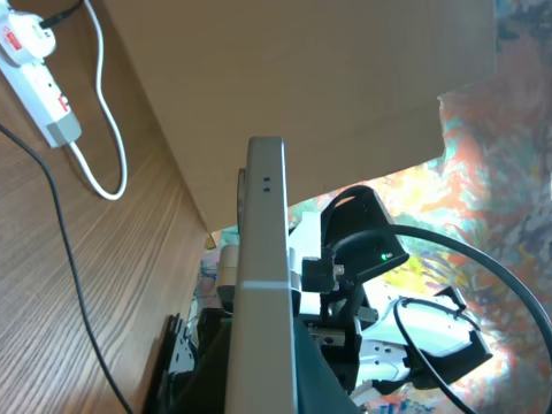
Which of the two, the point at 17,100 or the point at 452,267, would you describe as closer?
the point at 17,100

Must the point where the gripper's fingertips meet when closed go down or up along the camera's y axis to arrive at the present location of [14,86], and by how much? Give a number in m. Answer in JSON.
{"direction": "up", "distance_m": 0.173}

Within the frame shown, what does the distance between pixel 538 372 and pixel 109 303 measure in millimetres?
4130

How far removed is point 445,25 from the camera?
0.812m

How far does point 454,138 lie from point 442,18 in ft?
6.285

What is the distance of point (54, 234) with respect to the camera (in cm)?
42.0

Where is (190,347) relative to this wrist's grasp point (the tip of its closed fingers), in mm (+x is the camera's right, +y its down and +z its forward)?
(-141, 203, 525)

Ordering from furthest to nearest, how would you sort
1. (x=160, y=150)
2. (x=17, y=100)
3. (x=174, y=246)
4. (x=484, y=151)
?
1. (x=484, y=151)
2. (x=160, y=150)
3. (x=174, y=246)
4. (x=17, y=100)

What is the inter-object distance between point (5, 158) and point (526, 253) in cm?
341.8

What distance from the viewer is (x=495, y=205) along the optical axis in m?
2.740

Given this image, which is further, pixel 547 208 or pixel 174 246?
pixel 547 208

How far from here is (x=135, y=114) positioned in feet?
2.442

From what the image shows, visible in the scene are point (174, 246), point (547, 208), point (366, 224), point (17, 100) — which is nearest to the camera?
point (366, 224)

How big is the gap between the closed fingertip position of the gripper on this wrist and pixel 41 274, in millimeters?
379

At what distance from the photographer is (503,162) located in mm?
2604

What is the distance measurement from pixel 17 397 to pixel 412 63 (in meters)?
0.892

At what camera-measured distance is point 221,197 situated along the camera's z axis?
0.959 meters

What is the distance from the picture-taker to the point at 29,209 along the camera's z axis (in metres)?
0.391

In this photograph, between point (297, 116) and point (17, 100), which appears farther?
point (297, 116)

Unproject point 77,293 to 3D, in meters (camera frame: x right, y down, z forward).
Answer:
(-0.234, 0.102, 0.428)

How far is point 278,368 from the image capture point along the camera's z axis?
65 millimetres

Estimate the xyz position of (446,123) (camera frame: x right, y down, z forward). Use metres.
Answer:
(1.123, -0.550, 2.487)

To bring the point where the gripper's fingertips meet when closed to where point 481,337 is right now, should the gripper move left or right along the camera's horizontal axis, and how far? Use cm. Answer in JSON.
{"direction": "right", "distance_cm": 24.4}

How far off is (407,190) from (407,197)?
0.054m

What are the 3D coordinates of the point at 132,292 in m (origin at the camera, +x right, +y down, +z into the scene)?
(-0.214, 0.128, 0.546)

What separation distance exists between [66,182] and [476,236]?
3015 millimetres

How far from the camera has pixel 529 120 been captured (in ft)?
8.194
